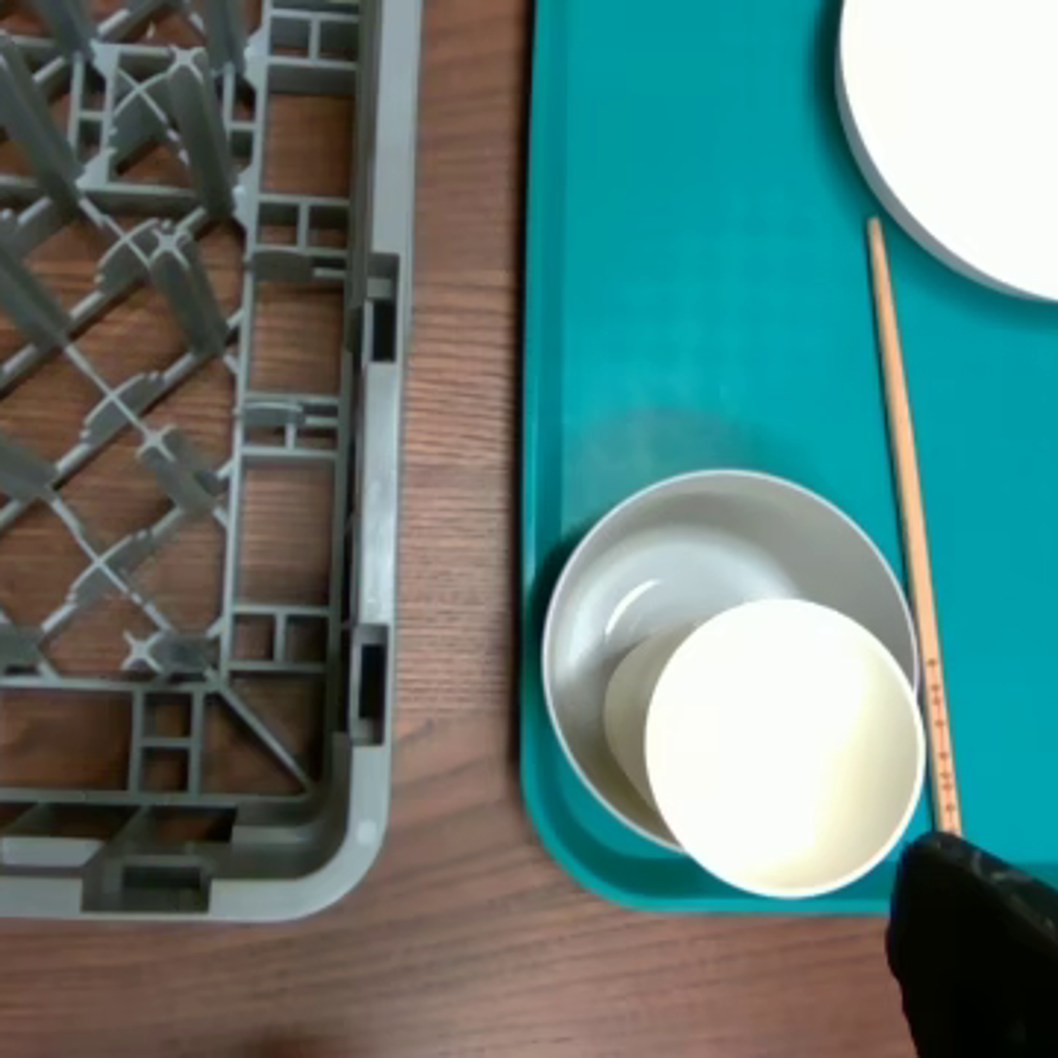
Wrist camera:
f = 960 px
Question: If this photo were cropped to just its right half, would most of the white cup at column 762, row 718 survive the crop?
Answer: yes

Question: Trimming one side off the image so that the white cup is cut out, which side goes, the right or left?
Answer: right

